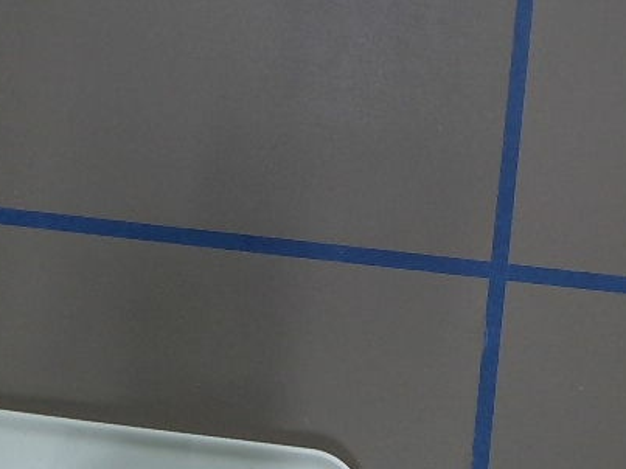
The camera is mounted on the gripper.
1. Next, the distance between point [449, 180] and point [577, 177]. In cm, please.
7.6 centimetres
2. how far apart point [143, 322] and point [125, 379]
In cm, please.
3.5 centimetres
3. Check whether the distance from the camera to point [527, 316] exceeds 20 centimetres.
yes
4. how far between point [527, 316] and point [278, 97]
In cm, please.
19.6 centimetres
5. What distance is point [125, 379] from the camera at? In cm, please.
41.3 centimetres
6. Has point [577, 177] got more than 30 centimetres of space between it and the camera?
yes
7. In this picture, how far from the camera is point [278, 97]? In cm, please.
43.5 centimetres
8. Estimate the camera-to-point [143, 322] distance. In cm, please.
41.8 centimetres
